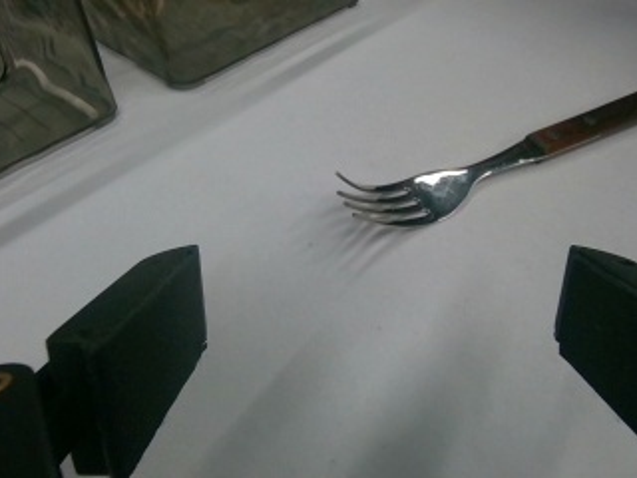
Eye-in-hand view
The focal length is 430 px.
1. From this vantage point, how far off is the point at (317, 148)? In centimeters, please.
19.4 centimeters
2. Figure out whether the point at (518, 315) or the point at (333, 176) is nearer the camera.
The point at (518, 315)
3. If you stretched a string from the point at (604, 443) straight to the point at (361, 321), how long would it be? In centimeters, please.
8.0 centimeters
